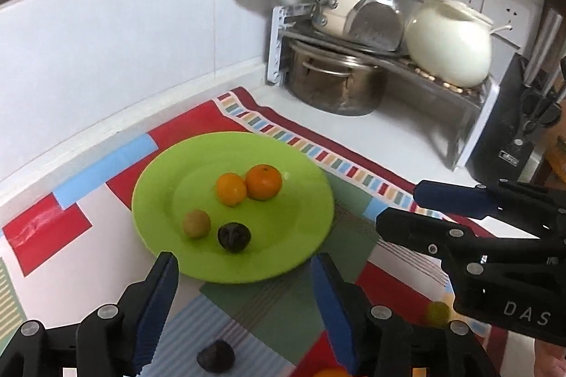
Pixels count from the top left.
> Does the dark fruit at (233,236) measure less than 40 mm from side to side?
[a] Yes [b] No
[a]
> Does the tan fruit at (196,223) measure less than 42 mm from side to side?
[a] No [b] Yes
[b]
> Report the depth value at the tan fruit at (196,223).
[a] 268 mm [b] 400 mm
[a]
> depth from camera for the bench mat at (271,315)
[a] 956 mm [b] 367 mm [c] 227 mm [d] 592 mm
[c]
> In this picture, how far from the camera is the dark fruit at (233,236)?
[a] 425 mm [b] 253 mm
[b]
